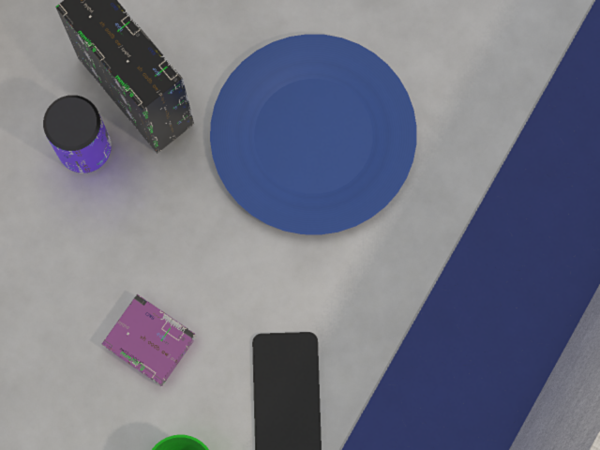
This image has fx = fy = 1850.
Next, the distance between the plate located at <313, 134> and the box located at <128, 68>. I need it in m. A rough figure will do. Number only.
0.3
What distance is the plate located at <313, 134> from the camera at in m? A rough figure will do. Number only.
2.2
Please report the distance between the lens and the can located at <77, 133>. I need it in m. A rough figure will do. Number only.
2.1
